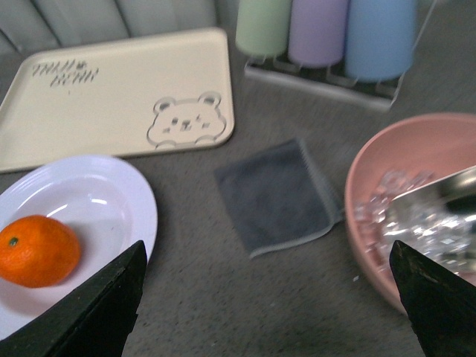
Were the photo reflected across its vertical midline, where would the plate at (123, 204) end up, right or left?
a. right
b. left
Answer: a
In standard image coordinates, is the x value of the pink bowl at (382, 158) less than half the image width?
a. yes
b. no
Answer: b
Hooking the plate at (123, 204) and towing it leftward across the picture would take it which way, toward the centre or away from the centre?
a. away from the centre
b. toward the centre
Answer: a
